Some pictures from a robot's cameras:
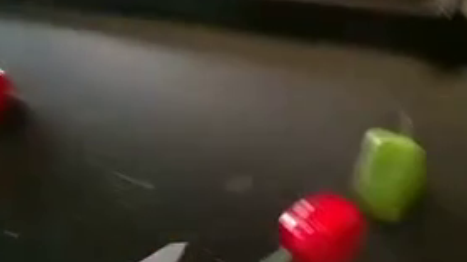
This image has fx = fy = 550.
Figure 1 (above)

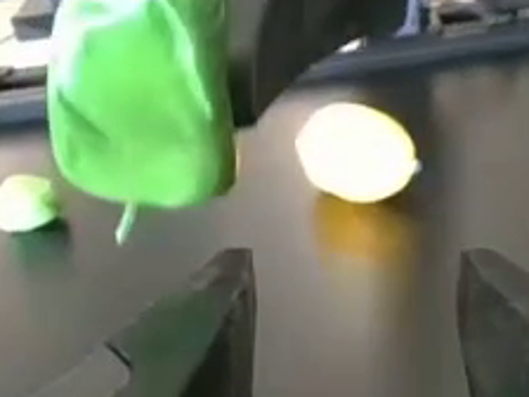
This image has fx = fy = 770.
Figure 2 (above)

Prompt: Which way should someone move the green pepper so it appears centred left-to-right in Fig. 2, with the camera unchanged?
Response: Right

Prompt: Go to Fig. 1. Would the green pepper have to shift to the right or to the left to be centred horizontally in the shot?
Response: Left

